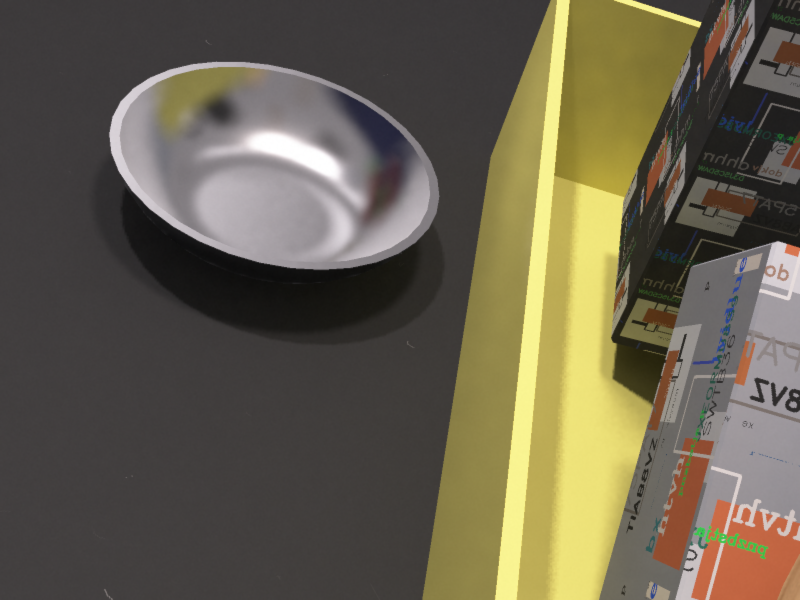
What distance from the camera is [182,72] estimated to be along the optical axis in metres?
0.449

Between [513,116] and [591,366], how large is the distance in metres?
0.096

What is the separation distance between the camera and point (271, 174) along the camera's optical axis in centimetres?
45.8

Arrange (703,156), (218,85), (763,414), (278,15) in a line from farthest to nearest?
(278,15), (218,85), (703,156), (763,414)

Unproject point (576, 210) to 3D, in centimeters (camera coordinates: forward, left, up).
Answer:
(49.2, -6.2, 3.2)

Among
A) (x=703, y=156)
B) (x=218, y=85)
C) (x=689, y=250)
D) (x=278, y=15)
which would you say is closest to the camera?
(x=703, y=156)

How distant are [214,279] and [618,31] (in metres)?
0.161

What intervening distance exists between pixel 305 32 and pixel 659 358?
195 millimetres

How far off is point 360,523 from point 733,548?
0.108 m

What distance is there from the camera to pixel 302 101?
46.7cm

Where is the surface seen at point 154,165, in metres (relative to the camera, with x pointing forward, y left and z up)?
(0.435, 0.077, 0.042)

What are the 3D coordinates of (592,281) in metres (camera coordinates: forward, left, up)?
(0.463, -0.064, 0.006)

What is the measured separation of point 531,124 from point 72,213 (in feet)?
0.465

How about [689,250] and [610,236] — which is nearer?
[689,250]

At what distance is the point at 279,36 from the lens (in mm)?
531

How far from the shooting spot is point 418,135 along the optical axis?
0.506 meters

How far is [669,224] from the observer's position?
380 millimetres

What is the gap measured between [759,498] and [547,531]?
3.61 inches

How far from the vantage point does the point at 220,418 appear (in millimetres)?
377

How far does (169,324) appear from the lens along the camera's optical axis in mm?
399

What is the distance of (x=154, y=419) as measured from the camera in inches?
14.59

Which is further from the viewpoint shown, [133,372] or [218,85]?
[218,85]

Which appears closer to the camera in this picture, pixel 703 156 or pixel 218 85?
pixel 703 156
